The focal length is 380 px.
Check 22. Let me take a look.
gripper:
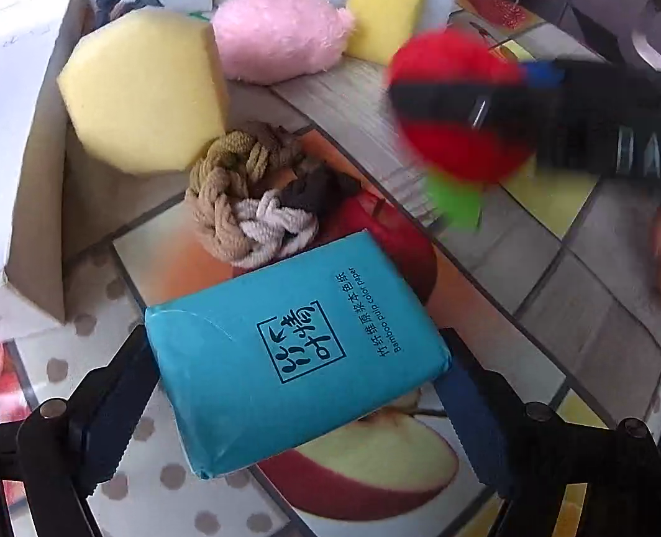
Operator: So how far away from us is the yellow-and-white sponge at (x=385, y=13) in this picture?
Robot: 169 mm
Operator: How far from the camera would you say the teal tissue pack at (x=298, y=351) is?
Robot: 92 mm
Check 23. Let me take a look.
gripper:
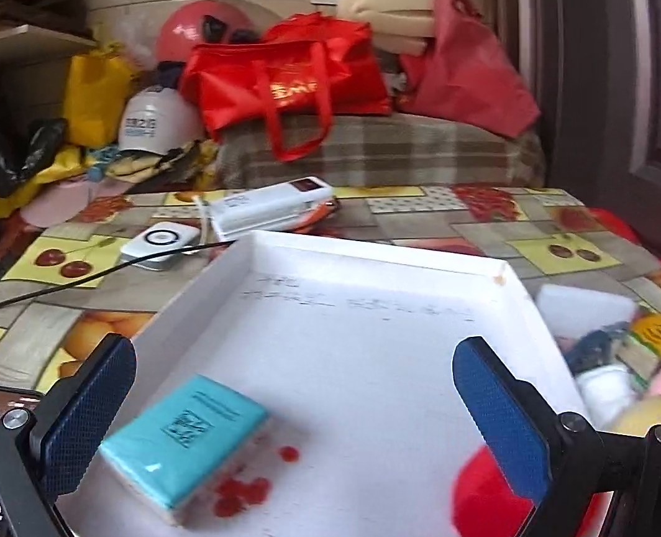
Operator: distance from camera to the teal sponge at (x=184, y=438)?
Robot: 150 mm
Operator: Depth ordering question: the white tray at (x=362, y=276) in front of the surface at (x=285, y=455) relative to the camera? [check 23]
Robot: no
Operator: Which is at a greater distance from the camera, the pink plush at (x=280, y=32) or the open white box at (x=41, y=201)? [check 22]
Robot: the pink plush
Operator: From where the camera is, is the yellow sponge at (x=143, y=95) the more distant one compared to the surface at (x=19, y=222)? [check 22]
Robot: yes
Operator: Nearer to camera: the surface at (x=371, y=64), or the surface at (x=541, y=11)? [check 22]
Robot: the surface at (x=371, y=64)
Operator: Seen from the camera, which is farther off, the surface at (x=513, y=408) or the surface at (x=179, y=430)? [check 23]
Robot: the surface at (x=179, y=430)
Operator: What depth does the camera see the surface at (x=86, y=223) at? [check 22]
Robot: 131 mm
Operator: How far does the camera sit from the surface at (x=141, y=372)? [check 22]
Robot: 89 mm
